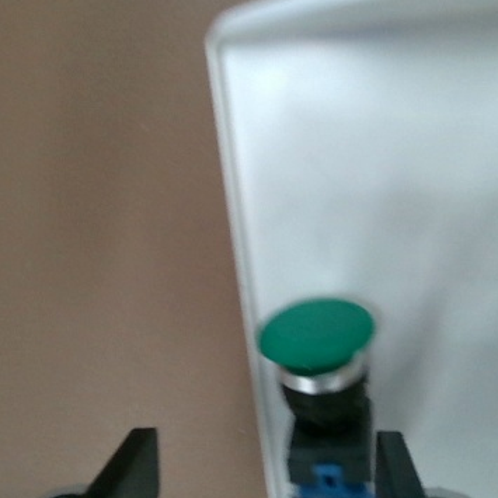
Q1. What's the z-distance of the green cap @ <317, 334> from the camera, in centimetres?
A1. About 21.8cm

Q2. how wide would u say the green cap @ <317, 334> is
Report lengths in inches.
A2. About 1.7in

